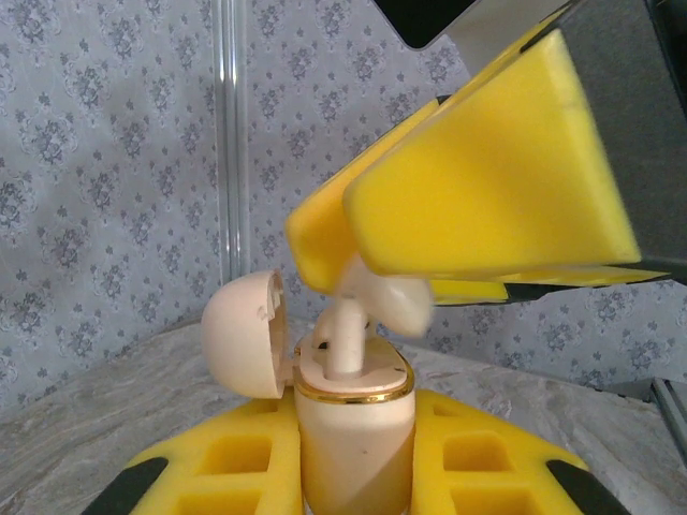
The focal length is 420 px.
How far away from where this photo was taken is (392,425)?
0.062 metres

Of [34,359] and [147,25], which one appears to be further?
[147,25]

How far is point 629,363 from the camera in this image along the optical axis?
0.618 metres

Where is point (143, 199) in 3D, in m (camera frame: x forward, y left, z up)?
(0.624, 0.295, 0.087)

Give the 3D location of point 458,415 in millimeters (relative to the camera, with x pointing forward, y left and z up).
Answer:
(71, -20, -27)

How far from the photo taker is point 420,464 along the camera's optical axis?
0.193 feet

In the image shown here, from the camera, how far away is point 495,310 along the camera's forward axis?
67.1cm

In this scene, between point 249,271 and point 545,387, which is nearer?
point 545,387

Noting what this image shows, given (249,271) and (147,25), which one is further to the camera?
(249,271)

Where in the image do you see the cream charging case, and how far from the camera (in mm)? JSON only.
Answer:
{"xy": [354, 412], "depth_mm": 61}

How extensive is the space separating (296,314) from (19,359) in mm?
440

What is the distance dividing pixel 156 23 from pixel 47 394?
52.4 cm

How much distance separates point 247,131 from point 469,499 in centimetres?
77.5

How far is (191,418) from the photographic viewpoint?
1.553 ft

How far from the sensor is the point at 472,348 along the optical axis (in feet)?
2.301

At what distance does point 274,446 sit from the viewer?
62 mm

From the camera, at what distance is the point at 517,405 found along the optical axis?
534 millimetres

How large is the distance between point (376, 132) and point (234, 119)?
263mm
